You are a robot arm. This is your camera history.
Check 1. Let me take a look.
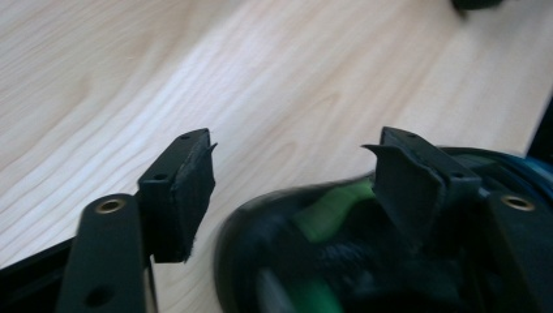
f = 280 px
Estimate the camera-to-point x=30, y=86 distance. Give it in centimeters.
17
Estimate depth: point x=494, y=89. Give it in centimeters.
21
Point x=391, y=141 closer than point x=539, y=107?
yes
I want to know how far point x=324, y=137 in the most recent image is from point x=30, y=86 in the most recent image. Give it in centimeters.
18
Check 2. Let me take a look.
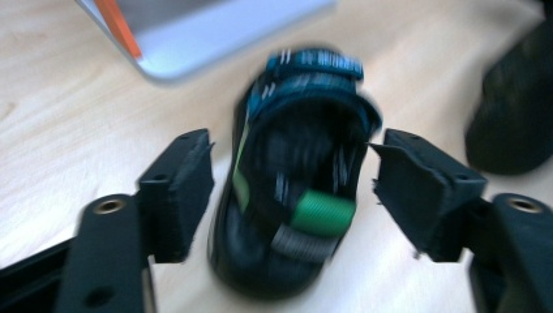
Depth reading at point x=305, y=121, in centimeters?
15
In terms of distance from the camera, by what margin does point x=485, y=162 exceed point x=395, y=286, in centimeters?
5
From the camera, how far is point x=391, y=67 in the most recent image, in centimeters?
29
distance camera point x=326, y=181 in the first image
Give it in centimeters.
17
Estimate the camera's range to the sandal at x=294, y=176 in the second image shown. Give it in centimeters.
15
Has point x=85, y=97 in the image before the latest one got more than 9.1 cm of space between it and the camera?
yes
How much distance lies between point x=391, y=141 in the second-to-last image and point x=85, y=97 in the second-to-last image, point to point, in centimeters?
18
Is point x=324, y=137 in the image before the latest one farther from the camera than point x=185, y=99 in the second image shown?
no
